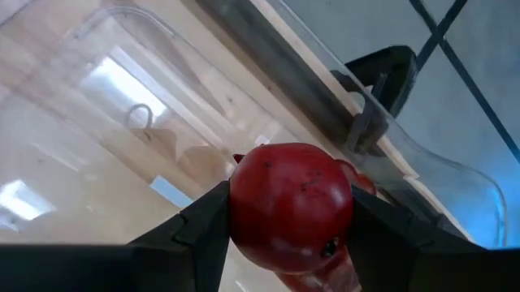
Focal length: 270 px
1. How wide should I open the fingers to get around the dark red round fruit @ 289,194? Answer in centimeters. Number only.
4.0
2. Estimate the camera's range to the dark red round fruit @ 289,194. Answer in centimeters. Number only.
7.8
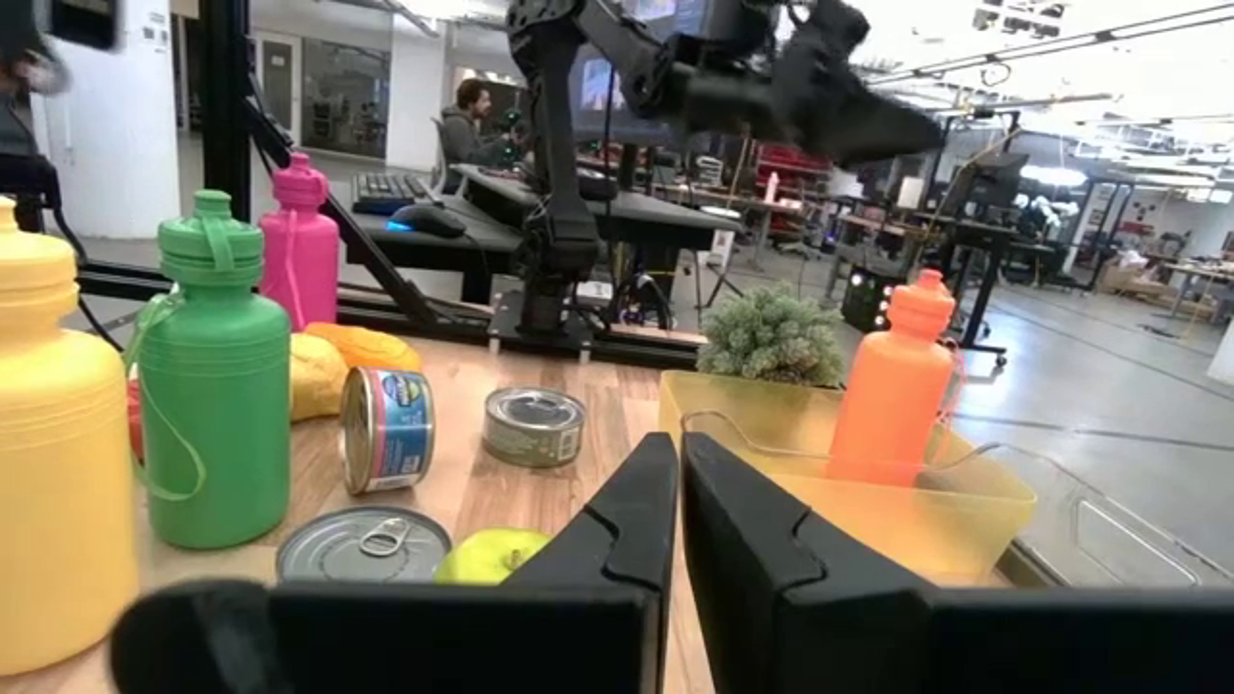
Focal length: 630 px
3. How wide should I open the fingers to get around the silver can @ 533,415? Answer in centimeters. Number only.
7.8
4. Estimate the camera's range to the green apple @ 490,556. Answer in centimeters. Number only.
29.5
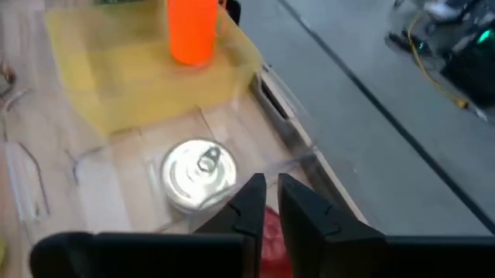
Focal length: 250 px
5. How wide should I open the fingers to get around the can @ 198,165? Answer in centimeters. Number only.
8.1
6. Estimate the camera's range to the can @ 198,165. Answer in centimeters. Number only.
28.1
